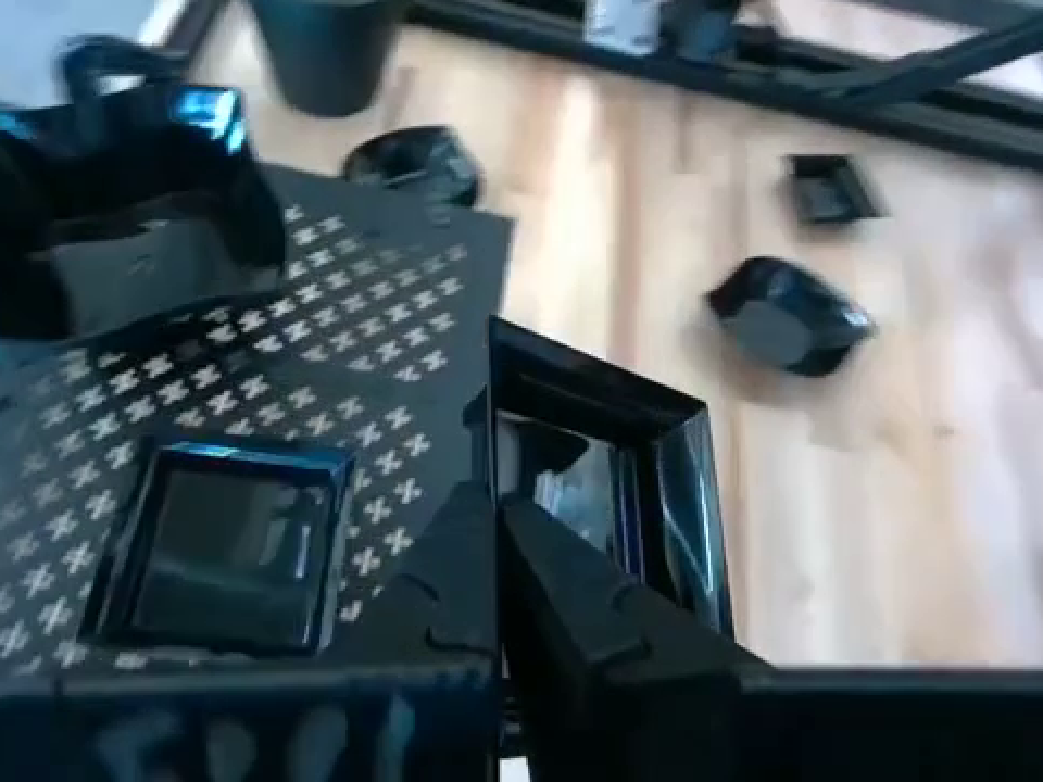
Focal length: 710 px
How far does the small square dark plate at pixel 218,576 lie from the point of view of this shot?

That's 0.191 m.

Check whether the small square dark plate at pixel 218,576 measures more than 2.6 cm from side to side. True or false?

True.

